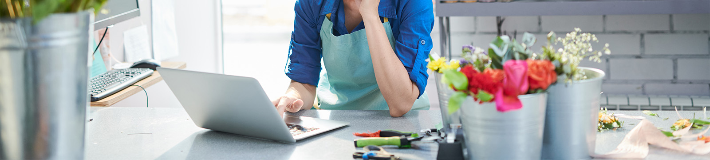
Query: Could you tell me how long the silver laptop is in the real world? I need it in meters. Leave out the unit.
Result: 0.43
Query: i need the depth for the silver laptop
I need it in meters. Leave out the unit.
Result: 1.62
